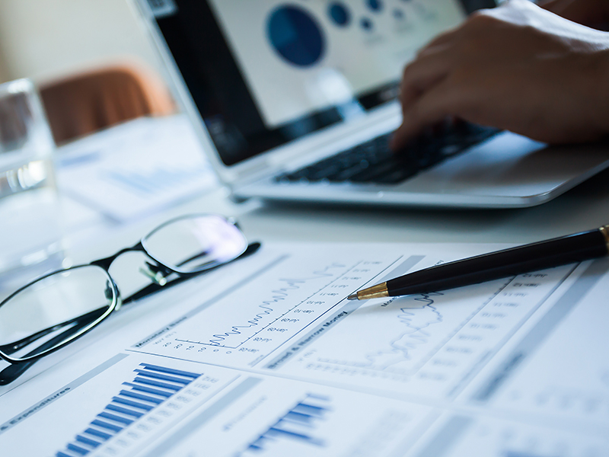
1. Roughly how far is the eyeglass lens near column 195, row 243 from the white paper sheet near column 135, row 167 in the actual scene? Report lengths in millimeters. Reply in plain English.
Straight-line distance, the eyeglass lens near column 195, row 243 to the white paper sheet near column 135, row 167: 210 mm.
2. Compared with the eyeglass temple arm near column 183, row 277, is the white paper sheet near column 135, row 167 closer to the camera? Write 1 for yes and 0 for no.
0
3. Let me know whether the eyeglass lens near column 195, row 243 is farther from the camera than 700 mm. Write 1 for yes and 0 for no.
0
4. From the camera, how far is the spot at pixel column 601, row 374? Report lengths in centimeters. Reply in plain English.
In camera coordinates, the spot at pixel column 601, row 374 has a depth of 23 cm.
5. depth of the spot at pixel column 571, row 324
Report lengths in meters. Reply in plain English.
In camera coordinates, the spot at pixel column 571, row 324 has a depth of 0.25 m.
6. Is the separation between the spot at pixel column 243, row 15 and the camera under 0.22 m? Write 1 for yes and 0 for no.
0
